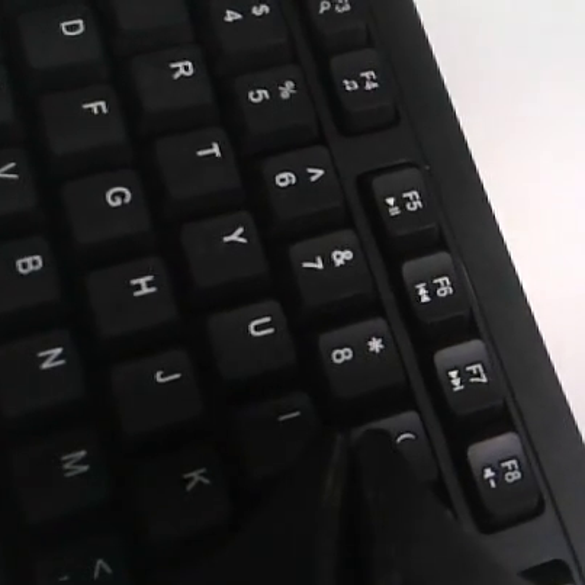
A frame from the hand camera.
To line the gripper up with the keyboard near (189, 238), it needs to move 3 centimetres to the left.
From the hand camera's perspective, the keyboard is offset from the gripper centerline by 4 centimetres up.
